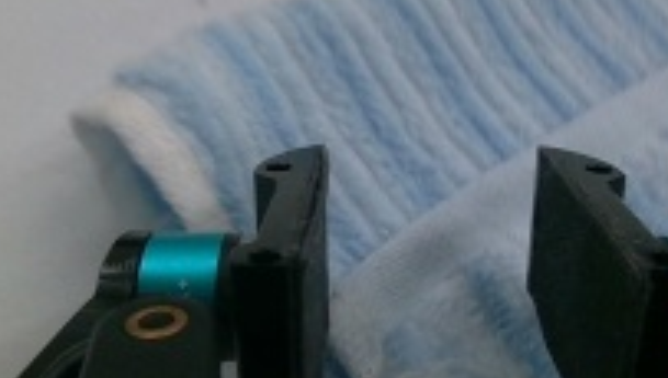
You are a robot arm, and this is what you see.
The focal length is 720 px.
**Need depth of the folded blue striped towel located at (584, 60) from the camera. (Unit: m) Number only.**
0.159

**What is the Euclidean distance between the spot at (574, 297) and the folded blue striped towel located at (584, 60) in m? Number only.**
0.089

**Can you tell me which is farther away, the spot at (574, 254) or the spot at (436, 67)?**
spot at (436, 67)

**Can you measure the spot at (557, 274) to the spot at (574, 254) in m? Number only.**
0.006

